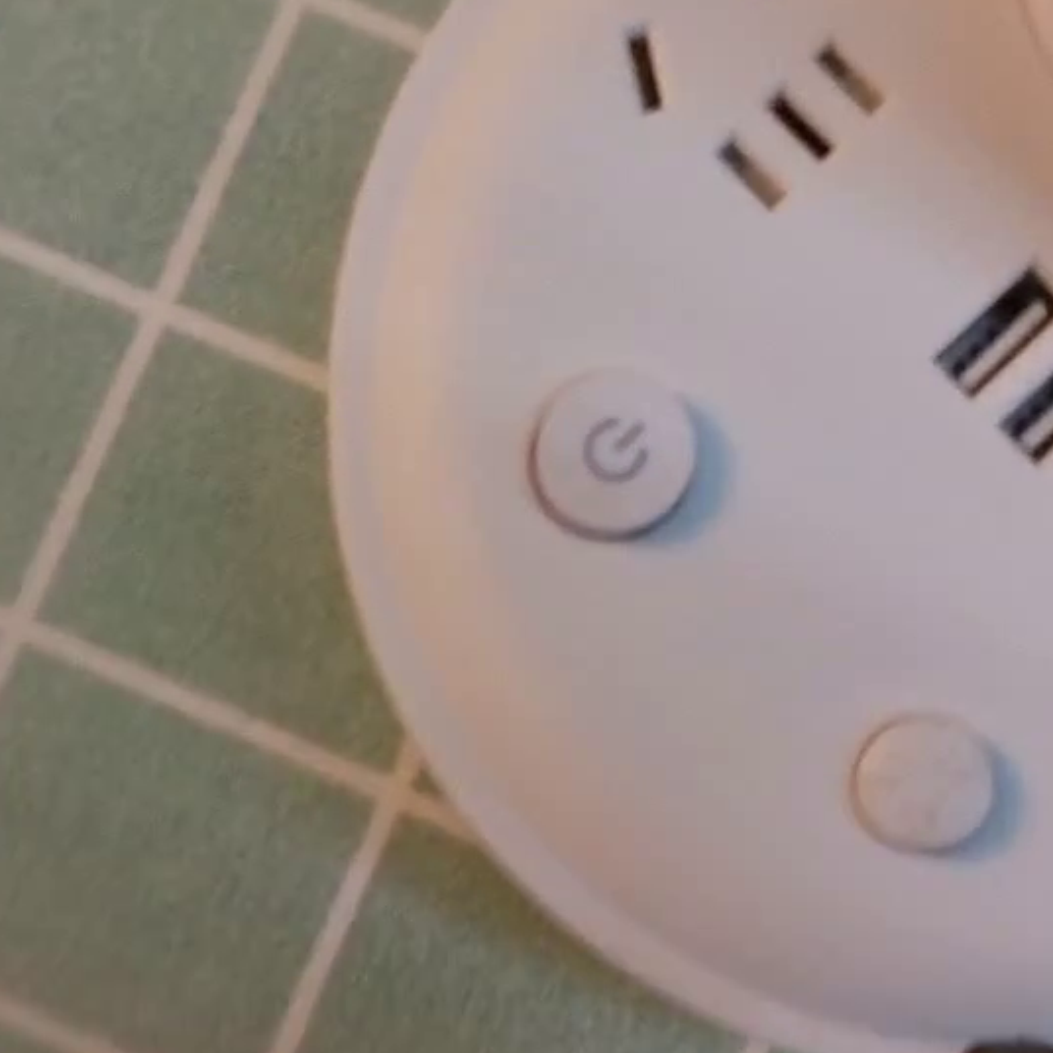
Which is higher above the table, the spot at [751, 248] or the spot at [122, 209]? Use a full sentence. Of the spot at [751, 248] and the spot at [122, 209], the spot at [751, 248] is higher.
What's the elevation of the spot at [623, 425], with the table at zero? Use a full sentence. The spot at [623, 425] is 3.2 cm above the table.
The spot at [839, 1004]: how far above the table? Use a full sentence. Measured up from the table, the spot at [839, 1004] is at 2.7 cm.
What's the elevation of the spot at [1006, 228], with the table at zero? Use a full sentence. Measured up from the table, the spot at [1006, 228] is at 3.0 cm.
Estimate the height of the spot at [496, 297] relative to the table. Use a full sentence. Measured up from the table, the spot at [496, 297] is at 2.9 cm.
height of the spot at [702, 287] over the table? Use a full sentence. The spot at [702, 287] is 3.0 cm above the table.
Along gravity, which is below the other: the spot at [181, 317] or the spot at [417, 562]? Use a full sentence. The one that's lower is the spot at [181, 317].
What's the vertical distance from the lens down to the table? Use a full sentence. The lens's height over the table is 19.8 cm.
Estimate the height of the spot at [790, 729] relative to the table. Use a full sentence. Measured up from the table, the spot at [790, 729] is at 3.0 cm.
